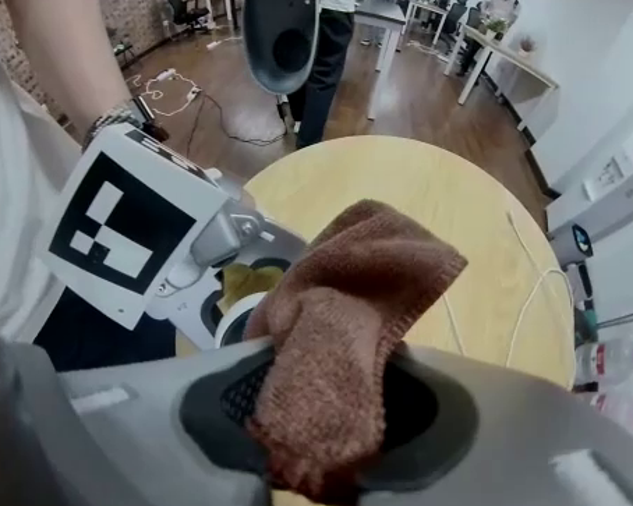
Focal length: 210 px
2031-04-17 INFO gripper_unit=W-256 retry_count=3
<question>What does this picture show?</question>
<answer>It shows a gripper holding a brown cloth above a round wooden table in a room with a wooden floor and white tables.</answer>
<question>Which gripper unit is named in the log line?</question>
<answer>The gripper unit is W-256.</answer>
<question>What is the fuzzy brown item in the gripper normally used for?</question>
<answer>A cloth like that is normally used for wiping or drying things.</answer>
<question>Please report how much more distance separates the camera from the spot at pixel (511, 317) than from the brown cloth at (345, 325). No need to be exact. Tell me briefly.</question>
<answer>Just about 16 cm.</answer>
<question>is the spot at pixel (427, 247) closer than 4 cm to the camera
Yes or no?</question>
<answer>No</answer>
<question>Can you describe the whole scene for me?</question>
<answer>A gripper in the foreground holds a fuzzy brown cloth over a round, light wood table, while a device with a black-and-white square marker sits beside it near someone's arm. Behind the table, a person in dark trousers stands on a wooden floor. White tables, loose cables and a few plants fill the rest of the room.</answer>
